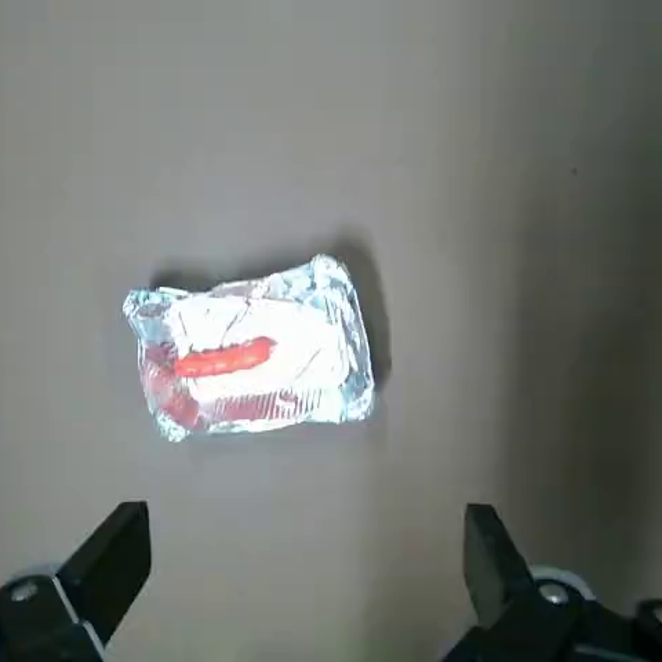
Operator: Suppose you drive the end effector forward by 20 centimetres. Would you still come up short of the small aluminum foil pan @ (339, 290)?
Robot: yes
